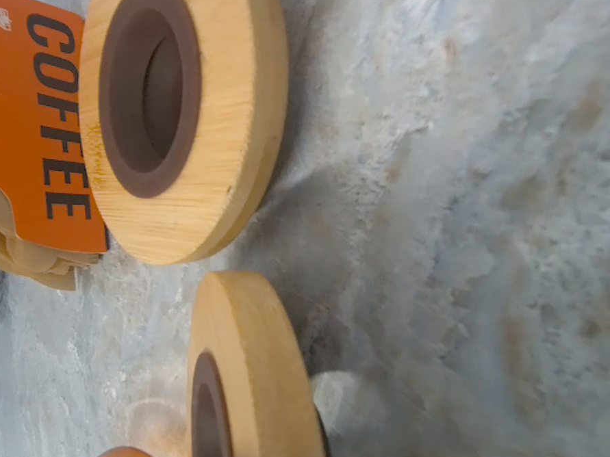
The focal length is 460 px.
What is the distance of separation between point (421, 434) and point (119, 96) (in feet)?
0.445

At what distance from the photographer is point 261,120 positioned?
0.112 metres

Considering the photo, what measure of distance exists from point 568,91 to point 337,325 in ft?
0.247

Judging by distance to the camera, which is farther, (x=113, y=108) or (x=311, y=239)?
(x=113, y=108)

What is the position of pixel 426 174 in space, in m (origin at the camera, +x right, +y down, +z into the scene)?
(0.028, -0.012, 0.109)

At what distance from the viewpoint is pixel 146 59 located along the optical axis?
15.5 cm

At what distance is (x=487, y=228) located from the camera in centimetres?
10.0

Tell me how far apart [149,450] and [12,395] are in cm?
22.3

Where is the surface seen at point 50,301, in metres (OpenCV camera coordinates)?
(-0.162, 0.044, 0.283)

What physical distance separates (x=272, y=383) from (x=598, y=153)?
71 millimetres

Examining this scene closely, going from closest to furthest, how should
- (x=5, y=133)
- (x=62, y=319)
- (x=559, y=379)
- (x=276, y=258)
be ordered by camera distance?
(x=559, y=379) → (x=276, y=258) → (x=5, y=133) → (x=62, y=319)

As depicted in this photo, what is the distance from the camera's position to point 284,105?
11.7cm

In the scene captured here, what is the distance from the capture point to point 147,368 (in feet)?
0.666

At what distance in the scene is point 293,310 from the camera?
0.460ft

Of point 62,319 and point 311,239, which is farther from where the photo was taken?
point 62,319

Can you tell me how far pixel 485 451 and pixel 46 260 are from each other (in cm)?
18.1

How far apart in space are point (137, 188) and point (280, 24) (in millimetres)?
67

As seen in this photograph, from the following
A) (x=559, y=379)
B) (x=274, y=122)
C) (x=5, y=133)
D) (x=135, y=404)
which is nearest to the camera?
(x=559, y=379)

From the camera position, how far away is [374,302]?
12.1 cm

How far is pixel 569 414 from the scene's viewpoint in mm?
91

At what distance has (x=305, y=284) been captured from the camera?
136 mm

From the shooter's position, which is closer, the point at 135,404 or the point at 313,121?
the point at 313,121

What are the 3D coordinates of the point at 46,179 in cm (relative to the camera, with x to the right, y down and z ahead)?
(-11.3, -2.0, 19.5)
